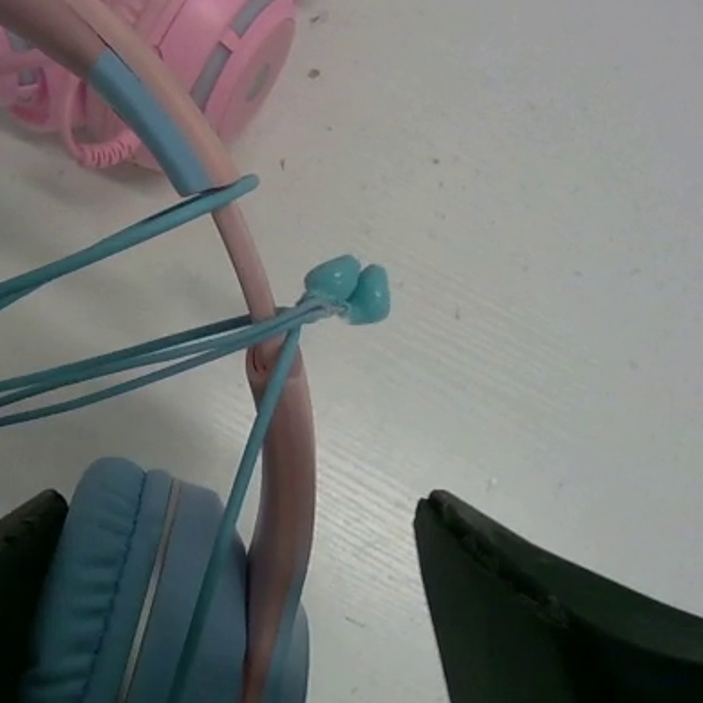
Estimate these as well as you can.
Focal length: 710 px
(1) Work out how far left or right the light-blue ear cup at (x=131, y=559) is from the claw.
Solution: Left: 1.8 cm
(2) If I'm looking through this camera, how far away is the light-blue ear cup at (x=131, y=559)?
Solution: 11.9 cm
